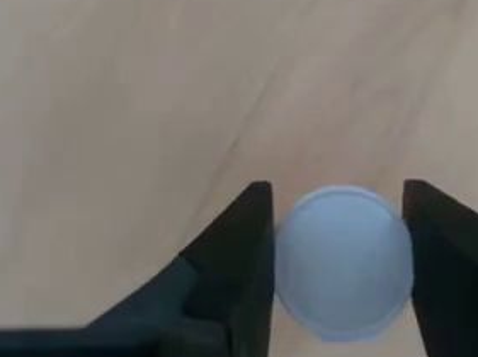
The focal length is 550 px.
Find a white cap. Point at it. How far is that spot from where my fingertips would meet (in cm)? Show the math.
Where the fingertips would meet: pixel (344, 207), depth ~ 10.9 cm
White cap: pixel (346, 276), depth ~ 9.7 cm
Forward = object depth - fingertip depth = 9.7 - 10.9 = -1.2 cm
Right of the fingertips ~ -0.1 cm
Down from the fingertips ~ 1.0 cm
Straight-line distance = sqrt(forward**2 + right**2 + down**2) = sqrt((-1.2)**2 + (-0.1)**2 + 1.0**2) = 1.6 cm
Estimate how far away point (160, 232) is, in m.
0.17
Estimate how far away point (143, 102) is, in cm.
17.4
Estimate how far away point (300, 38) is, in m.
0.17
